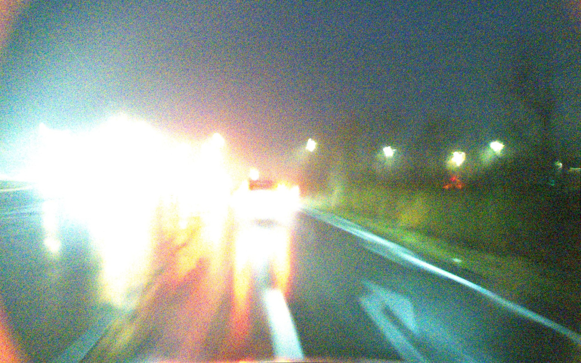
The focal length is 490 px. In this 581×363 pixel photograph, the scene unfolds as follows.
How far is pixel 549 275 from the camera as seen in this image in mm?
8038

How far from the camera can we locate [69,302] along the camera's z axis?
20.0 ft

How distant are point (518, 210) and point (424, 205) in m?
6.17

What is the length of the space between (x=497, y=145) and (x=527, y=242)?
4.42 meters

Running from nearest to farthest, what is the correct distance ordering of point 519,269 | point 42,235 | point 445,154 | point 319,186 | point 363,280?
1. point 363,280
2. point 519,269
3. point 445,154
4. point 42,235
5. point 319,186

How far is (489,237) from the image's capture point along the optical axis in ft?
48.3

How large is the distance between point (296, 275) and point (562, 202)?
10.1 metres

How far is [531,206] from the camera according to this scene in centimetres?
1319

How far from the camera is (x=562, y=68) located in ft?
46.7

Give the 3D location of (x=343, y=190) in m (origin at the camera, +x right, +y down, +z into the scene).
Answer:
(3.12, 0.72, 31.20)

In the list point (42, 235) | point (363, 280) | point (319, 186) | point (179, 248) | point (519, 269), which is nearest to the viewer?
point (363, 280)

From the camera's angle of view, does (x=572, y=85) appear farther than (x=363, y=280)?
Yes

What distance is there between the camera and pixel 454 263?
9523 mm

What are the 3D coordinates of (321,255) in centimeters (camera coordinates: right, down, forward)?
(52, 143, 952)

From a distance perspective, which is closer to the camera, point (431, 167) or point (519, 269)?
point (519, 269)

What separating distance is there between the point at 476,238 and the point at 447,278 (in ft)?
25.0

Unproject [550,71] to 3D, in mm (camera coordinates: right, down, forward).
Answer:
(7546, -3007, 14435)

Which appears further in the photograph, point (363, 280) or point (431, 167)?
point (431, 167)

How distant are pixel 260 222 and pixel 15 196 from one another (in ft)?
67.8

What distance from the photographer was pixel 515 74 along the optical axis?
13.6 metres

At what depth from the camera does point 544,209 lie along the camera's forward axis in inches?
544

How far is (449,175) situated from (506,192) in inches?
156

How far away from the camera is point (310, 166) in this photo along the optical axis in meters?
42.5
